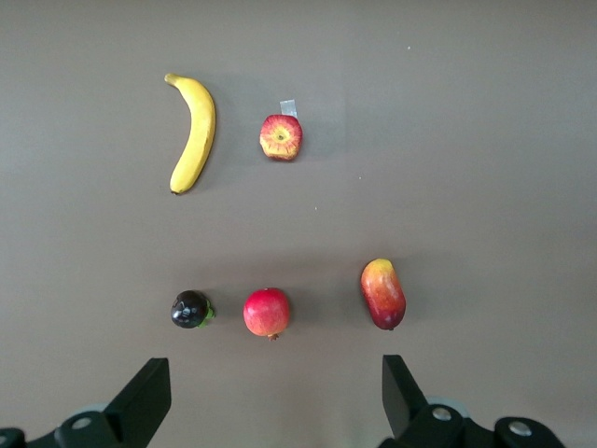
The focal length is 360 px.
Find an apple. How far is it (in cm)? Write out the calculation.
Location: (281, 137)
Edges: (280, 115), (280, 160)
Span in pixels = 160 - 115 = 45 px
Physical span ≈ 6.5 cm
Distance = focal length · physical span / span in pixels = 360 · 6.5 / 45 = 52.0 cm
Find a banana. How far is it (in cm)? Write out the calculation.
Location: (198, 98)
Edges: (188, 77), (194, 182)
Span in pixels = √((194 - 188)² + (182 - 77)²) = 105 px
Physical span ≈ 16.4 cm
Distance = focal length · physical span / span in pixels = 360 · 16.4 / 105 = 56.2 cm
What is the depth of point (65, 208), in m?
0.619
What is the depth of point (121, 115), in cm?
59.4
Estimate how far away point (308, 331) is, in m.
0.650
